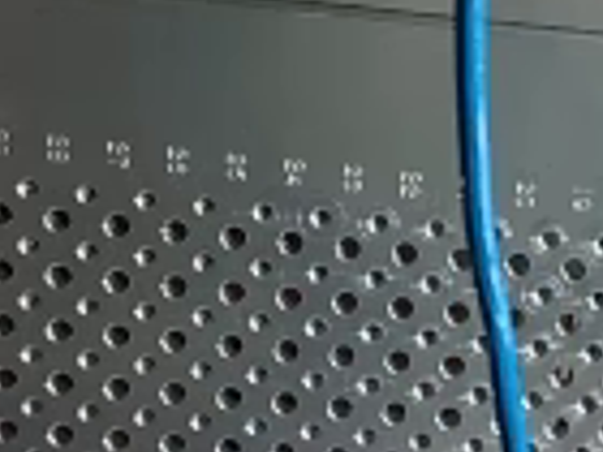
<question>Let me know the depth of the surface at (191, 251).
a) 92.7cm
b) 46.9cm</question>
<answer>b)</answer>
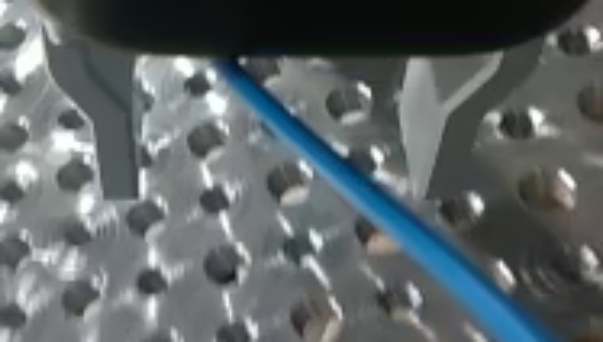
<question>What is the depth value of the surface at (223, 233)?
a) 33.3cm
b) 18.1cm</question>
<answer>b)</answer>
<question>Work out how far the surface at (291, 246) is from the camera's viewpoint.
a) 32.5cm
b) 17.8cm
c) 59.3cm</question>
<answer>b)</answer>
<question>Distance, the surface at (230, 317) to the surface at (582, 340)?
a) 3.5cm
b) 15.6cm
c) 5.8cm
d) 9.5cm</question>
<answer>c)</answer>
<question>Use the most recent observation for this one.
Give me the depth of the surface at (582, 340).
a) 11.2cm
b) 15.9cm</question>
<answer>b)</answer>
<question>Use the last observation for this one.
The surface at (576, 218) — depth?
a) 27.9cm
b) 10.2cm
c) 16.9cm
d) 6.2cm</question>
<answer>c)</answer>
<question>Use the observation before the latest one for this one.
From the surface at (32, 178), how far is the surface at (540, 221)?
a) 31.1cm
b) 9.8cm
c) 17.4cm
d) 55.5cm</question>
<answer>c)</answer>
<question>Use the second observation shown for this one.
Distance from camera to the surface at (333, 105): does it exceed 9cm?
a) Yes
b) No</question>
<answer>a)</answer>
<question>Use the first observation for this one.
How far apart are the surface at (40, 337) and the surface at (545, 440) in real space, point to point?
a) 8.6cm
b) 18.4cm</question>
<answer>b)</answer>
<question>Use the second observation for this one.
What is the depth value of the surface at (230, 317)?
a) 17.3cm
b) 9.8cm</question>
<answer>a)</answer>
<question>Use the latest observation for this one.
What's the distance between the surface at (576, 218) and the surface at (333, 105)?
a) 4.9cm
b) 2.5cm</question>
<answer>a)</answer>
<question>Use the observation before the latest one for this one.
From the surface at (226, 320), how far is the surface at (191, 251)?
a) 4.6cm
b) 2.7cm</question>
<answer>b)</answer>
